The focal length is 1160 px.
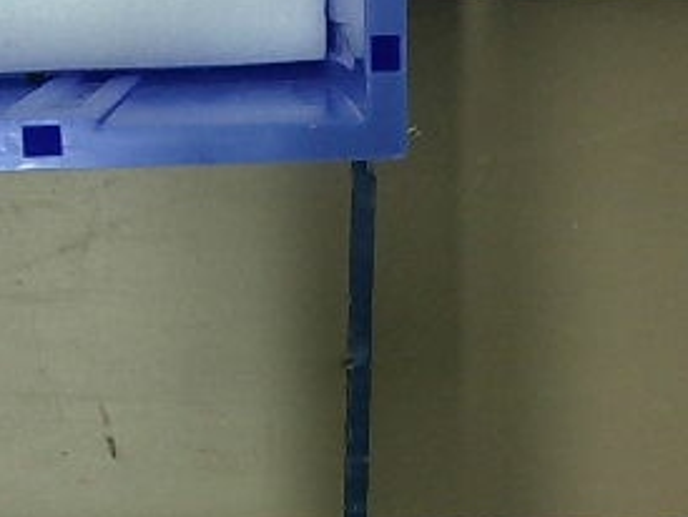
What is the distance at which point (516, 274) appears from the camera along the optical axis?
19.23 inches

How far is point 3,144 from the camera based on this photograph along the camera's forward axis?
1.054ft

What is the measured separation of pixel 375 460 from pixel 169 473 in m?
0.088

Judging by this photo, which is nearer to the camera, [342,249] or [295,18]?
[295,18]

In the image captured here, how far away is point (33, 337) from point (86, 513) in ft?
0.265

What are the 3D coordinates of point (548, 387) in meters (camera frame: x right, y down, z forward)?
(0.088, 0.055, 0.502)

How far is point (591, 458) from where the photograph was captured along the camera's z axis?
0.512 m

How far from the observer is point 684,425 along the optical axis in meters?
0.511

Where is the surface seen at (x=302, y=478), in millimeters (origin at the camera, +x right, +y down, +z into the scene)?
(-18, 94, 504)

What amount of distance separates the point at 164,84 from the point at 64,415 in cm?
15.4

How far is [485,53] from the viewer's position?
465mm

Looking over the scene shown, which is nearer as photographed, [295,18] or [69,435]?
[295,18]

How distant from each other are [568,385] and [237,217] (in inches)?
6.30

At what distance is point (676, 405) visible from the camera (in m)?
0.509

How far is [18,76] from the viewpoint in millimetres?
426

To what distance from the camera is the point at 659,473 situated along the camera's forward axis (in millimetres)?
516

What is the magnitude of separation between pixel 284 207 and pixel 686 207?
0.552ft

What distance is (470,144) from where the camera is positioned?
47.3 cm

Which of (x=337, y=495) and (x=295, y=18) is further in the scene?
(x=337, y=495)

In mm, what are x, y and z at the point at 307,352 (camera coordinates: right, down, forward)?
(-15, 39, 490)
